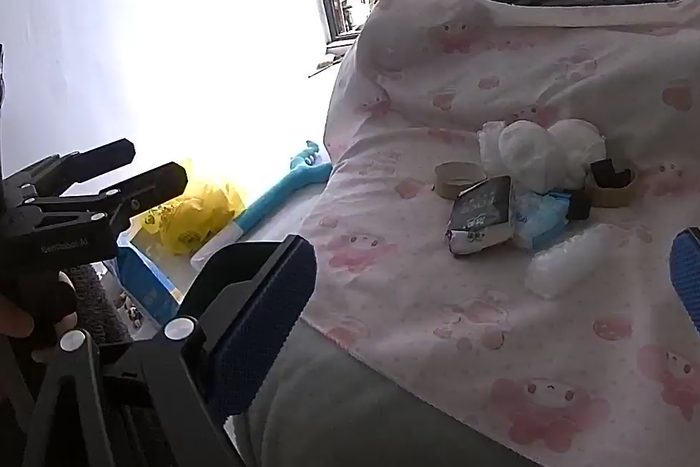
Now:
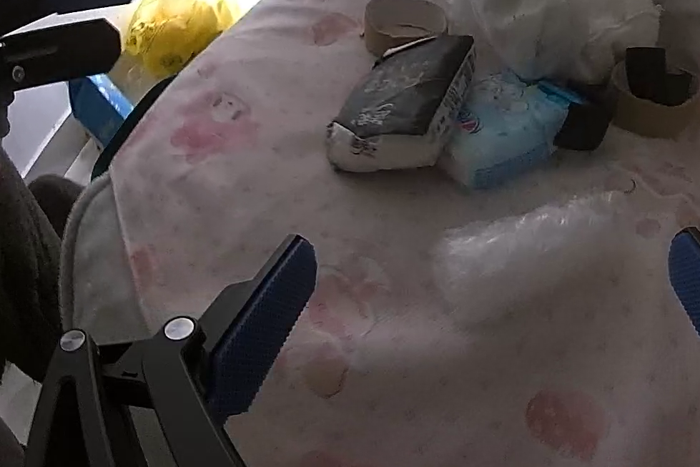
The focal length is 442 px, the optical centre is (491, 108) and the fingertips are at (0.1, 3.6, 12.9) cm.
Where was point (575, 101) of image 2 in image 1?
[571, 197]
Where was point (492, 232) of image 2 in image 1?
[554, 251]
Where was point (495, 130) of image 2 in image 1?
[535, 218]
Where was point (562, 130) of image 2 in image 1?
[568, 212]
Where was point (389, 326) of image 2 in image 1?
[515, 312]
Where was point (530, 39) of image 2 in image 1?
[541, 171]
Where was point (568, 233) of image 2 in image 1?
[586, 245]
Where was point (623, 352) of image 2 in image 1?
[627, 290]
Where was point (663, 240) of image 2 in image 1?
[633, 247]
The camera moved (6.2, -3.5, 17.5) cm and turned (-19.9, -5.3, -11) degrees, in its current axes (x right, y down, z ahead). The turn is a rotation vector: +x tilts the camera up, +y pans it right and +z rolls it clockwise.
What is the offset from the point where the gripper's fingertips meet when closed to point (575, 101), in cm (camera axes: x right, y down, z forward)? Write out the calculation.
In image 1: (571, 197)
Lens distortion: too large to triangulate
Depth by eye: about 20.5 cm
Right of the camera = (x - centre x) * depth / focal length = (575 - 491) * 20.5 / 442 = 3.9 cm
Down from the camera = (y - centre y) * depth / focal length = (101 - 108) * 20.5 / 442 = -0.3 cm
From the fingertips = (right, down, depth) - fingertips = (3.9, -0.3, 20.5) - (0.1, 3.6, 12.9) = (3.8, -3.9, 7.6) cm
Is that point where the fingertips would close? no
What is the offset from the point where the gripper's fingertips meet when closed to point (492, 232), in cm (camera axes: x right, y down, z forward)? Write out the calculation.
In image 1: (554, 251)
Lens distortion: too large to triangulate
Depth by eye: about 13.4 cm
Right of the camera = (x - centre x) * depth / focal length = (492 - 491) * 13.4 / 442 = 0.0 cm
Down from the camera = (y - centre y) * depth / focal length = (232 - 108) * 13.4 / 442 = 3.8 cm
From the fingertips = (right, down, depth) - fingertips = (0.0, 3.8, 13.4) - (0.1, 3.6, 12.9) = (-0.1, 0.2, 0.5) cm
Is that point where the fingertips would close? yes
